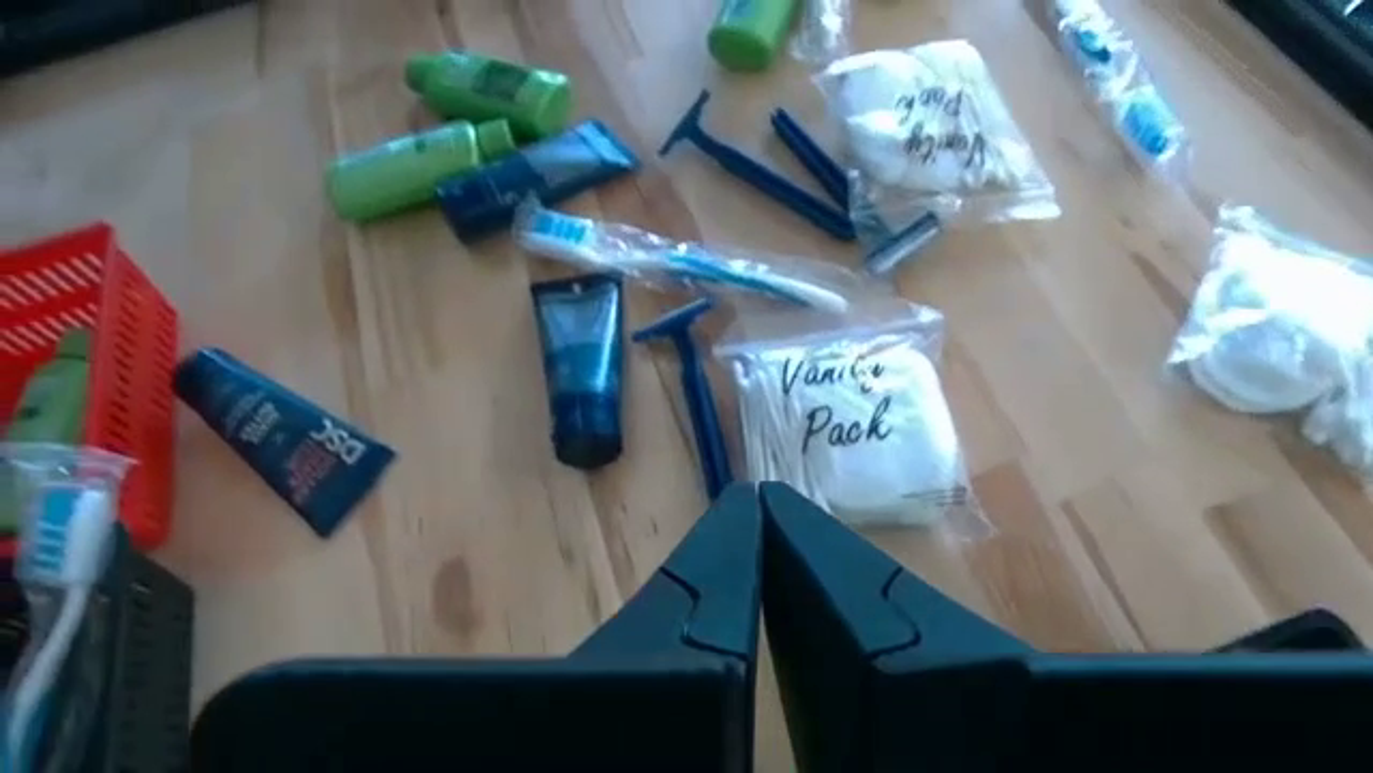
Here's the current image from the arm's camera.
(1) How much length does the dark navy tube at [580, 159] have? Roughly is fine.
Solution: 4in
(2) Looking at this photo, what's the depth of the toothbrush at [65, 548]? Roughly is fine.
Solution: 9in
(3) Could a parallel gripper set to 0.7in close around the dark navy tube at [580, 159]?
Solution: no
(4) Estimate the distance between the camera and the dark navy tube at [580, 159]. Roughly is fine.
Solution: 14in
